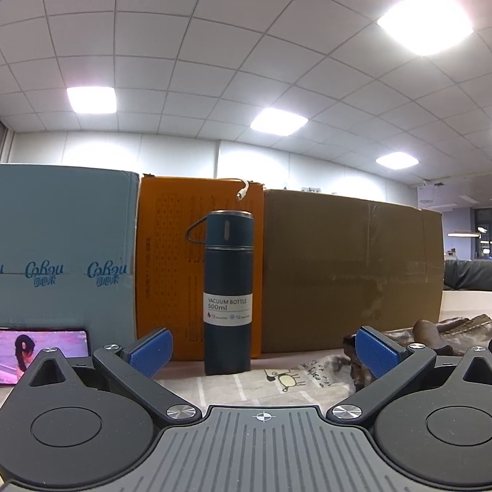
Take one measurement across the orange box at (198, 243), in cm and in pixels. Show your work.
True span ≈ 27.3 cm
Opposite edges: (197, 360), (200, 178)
Span in the image = √((200 − 197)² + (360 − 178)²) = 182 px
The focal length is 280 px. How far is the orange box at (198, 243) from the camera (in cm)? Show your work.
Distance from the camera = focal length × true span ÷ span in the image = 280 × 27.3 ÷ 182 = 42.0 cm
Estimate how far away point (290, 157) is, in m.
4.465
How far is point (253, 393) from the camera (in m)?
0.290
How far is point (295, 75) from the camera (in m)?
2.314
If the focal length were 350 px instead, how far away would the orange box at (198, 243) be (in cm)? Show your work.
Distance from the camera = focal length × true span ÷ span in the image = 350 × 27.3 ÷ 182 = 52.5 cm
